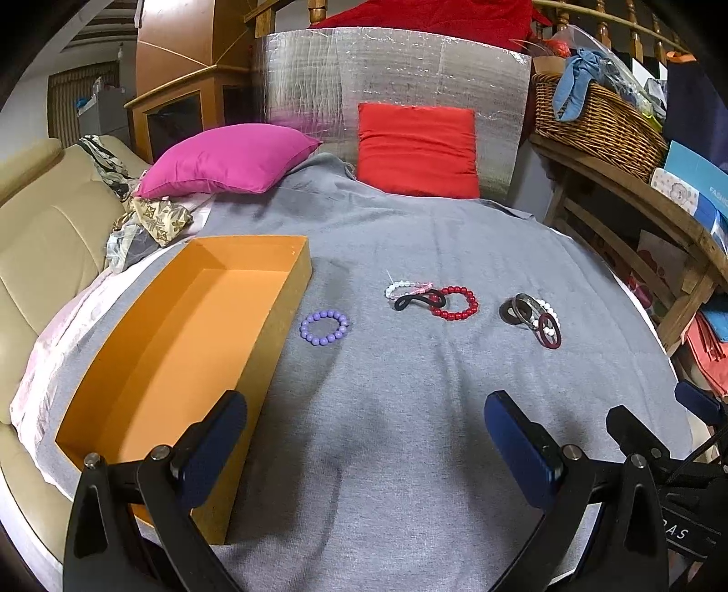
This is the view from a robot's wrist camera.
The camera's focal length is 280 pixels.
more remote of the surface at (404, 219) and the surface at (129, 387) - The surface at (404, 219)
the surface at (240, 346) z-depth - 29.5 cm
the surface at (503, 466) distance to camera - 19.9 cm
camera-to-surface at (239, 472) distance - 19.1 cm
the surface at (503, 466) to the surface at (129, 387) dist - 40.7 cm
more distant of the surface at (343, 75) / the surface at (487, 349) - The surface at (343, 75)
